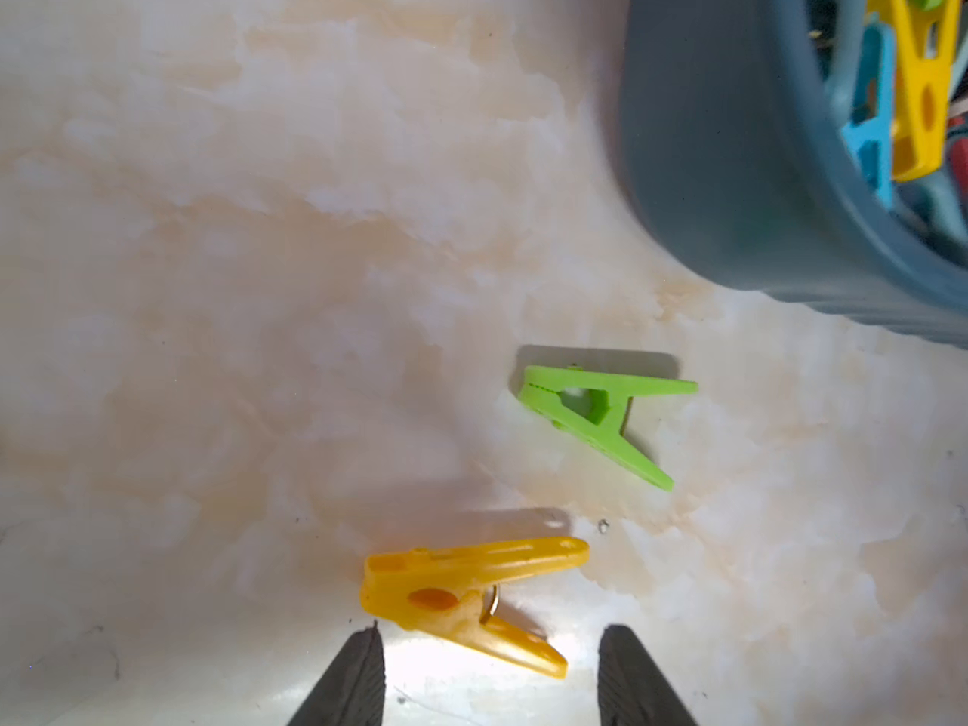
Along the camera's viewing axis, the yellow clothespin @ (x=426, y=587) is 11.1 centimeters out.
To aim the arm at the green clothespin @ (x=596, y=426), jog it 2.9 centimeters to the right and 2.1 centimeters up.
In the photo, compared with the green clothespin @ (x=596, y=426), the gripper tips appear lower.
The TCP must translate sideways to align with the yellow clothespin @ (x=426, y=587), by 1.2 centimeters to the left.
